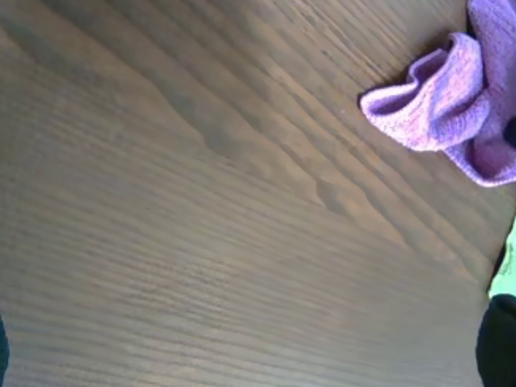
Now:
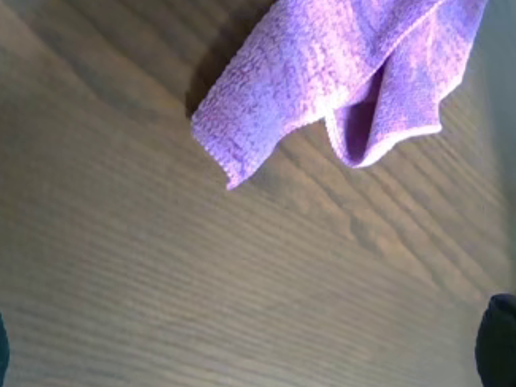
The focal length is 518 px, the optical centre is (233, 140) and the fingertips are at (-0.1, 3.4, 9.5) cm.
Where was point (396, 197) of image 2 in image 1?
[364, 159]
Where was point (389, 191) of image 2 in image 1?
[357, 152]
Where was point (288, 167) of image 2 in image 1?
[247, 130]
